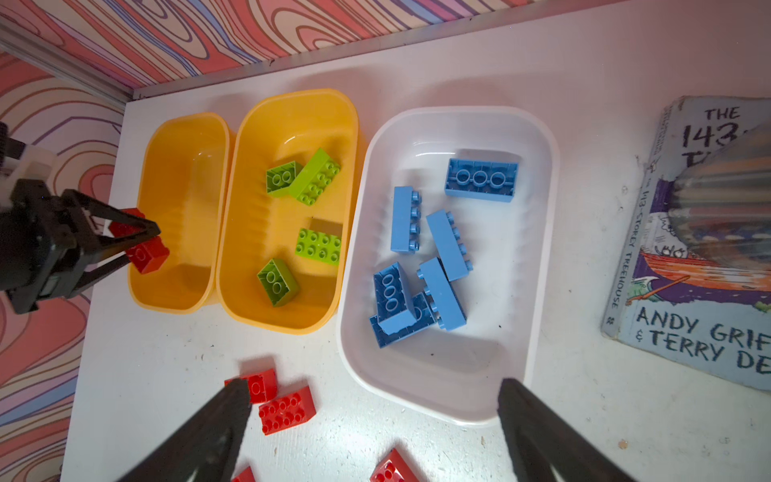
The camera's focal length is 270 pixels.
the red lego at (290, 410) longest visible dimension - 6.7 centimeters.
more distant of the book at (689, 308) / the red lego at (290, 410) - The red lego.
